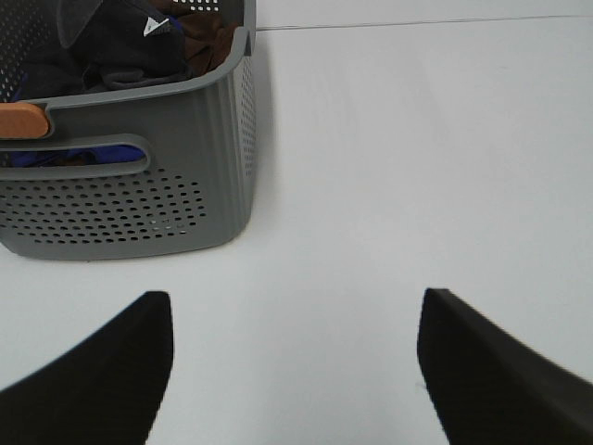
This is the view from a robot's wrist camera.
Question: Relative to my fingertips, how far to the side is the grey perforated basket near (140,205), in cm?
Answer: left: 11.9 cm

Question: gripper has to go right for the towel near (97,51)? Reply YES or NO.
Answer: NO

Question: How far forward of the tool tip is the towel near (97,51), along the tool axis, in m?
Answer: 0.350 m

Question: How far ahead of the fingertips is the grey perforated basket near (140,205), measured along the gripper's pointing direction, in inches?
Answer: 9.4 in

